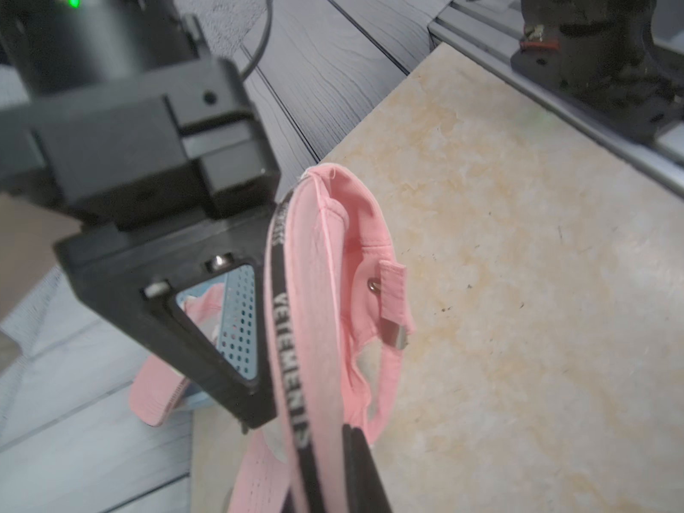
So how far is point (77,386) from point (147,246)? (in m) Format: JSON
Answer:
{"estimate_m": 0.526}
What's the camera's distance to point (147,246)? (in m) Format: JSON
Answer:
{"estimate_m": 0.080}
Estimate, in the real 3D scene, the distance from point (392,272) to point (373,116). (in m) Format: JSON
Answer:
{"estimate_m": 0.416}
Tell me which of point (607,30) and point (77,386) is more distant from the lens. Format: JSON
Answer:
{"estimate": "point (77,386)"}
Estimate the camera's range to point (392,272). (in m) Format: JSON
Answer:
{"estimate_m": 0.172}
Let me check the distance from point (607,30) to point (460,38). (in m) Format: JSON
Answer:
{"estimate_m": 0.237}
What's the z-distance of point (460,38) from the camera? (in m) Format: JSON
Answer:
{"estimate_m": 0.470}
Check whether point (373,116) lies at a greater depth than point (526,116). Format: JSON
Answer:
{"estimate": true}
